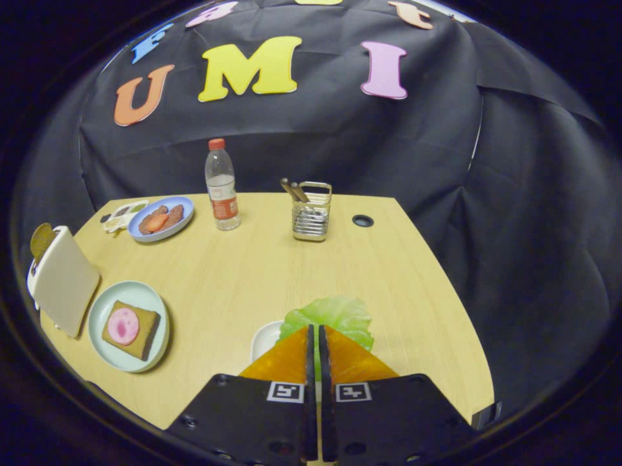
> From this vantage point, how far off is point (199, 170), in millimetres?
680 millimetres
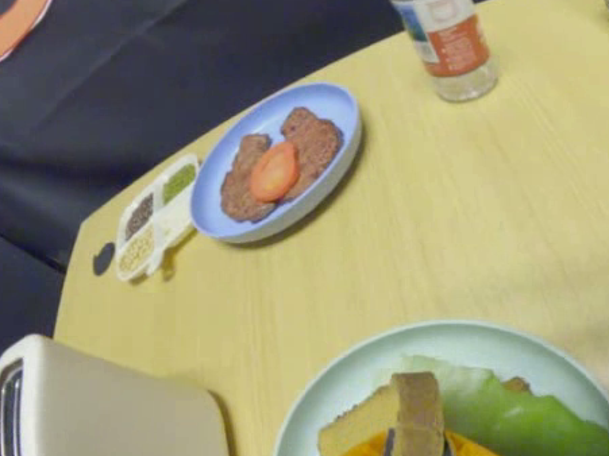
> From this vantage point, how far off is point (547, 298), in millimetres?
217 millimetres
